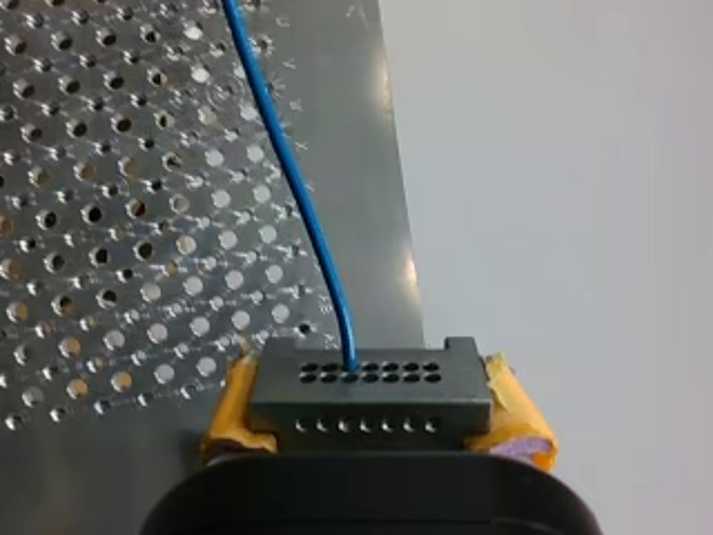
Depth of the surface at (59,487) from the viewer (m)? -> 0.317
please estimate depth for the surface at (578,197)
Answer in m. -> 0.399
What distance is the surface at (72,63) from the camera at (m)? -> 0.316
